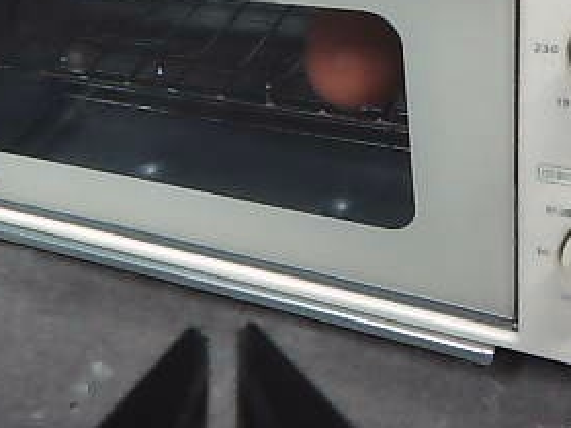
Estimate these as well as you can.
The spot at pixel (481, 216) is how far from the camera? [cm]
That's 30.5 centimetres.

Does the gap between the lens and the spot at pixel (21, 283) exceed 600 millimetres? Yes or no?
No

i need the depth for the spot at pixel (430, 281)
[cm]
33.6 centimetres, roughly.

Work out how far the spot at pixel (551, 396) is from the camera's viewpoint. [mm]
About 353 millimetres.

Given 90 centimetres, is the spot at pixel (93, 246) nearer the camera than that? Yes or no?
Yes

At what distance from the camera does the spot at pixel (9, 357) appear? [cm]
39.9 centimetres.

